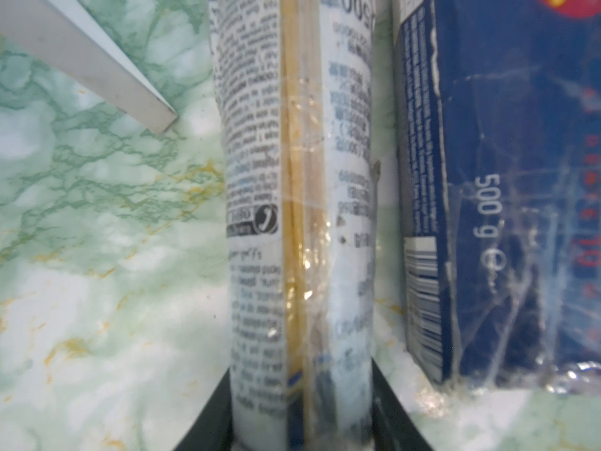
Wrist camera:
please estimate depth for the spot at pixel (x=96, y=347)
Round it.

4 inches.

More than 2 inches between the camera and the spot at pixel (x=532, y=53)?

Yes.

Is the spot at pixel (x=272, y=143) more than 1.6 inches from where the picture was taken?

Yes.

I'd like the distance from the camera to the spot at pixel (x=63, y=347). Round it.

4 inches.

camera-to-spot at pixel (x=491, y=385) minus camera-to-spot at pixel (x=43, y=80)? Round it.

-2 inches.

